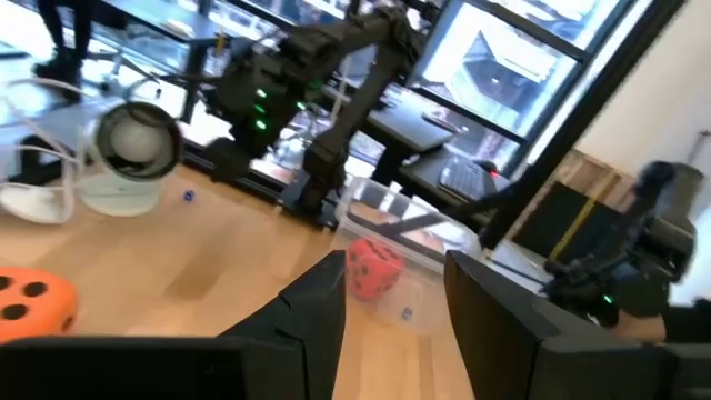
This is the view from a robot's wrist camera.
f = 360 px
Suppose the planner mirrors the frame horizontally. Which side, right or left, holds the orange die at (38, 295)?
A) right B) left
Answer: A
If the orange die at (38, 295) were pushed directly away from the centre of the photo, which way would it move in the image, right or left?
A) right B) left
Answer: B
